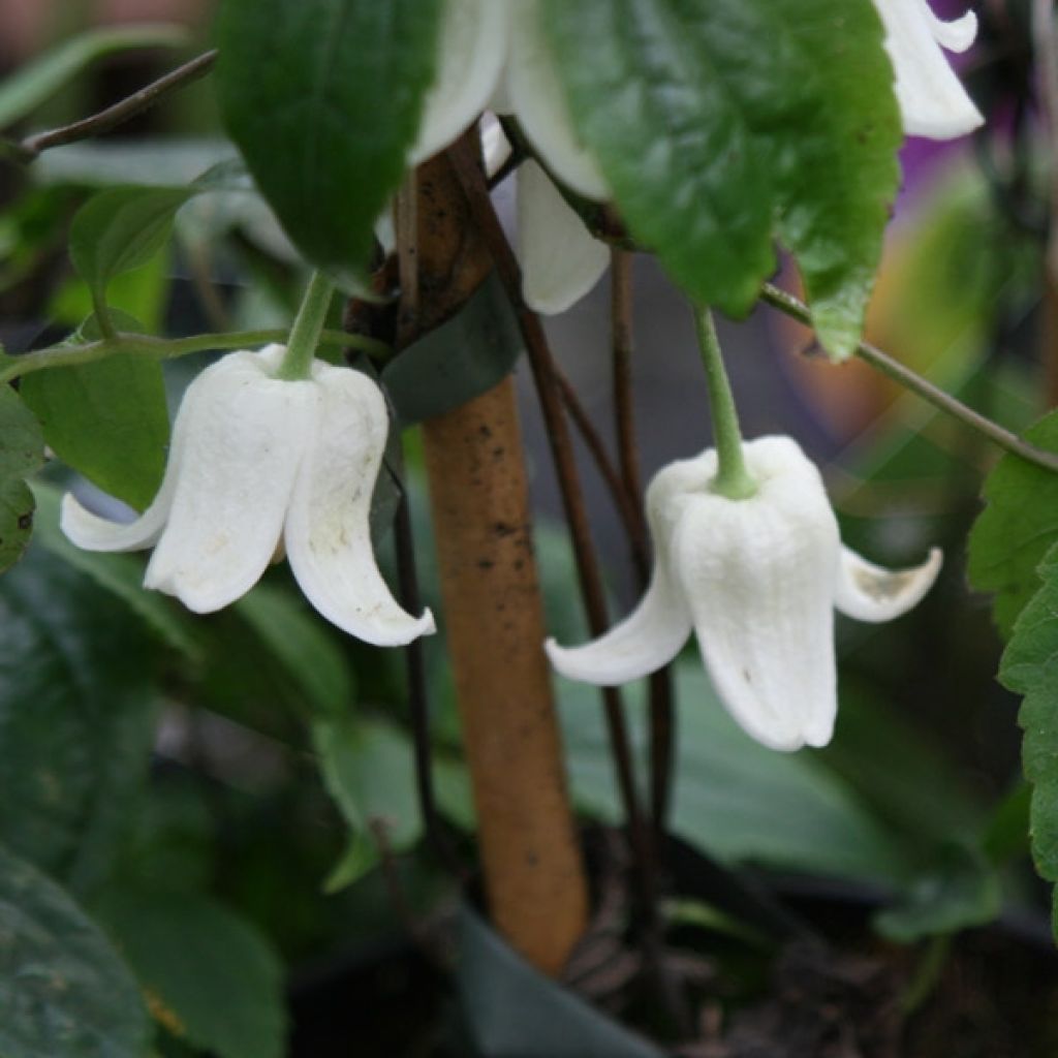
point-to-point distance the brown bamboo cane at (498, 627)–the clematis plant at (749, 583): 0.044 meters
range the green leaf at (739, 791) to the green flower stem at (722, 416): 0.121 meters
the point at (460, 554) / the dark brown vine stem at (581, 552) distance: 0.014 meters
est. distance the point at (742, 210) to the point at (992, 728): 0.248 meters
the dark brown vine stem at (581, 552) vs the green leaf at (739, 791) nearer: the dark brown vine stem
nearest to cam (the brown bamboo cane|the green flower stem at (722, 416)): the green flower stem
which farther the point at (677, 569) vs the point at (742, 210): the point at (677, 569)
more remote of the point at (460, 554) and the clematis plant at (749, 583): the point at (460, 554)
